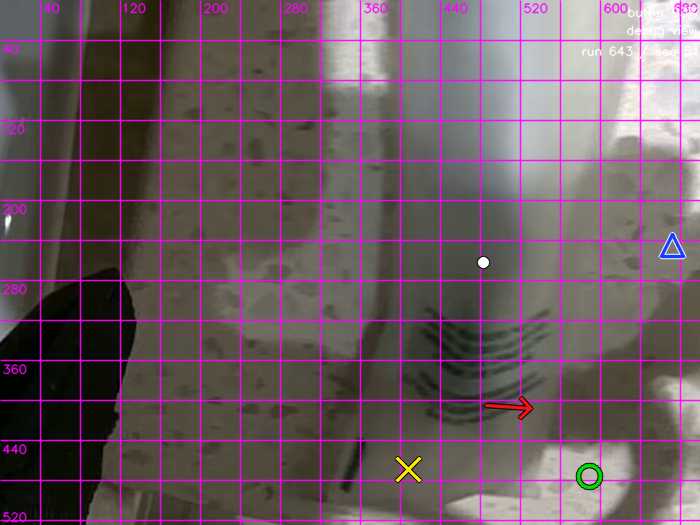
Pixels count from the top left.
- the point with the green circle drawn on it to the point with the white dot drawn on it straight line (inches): 2.3
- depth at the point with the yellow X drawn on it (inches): 5.6
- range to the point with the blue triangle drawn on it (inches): 5.5
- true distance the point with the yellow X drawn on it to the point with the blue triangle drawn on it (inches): 2.2
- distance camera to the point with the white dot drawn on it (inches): 4.9
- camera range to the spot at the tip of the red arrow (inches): 5.6
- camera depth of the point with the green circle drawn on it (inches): 6.3
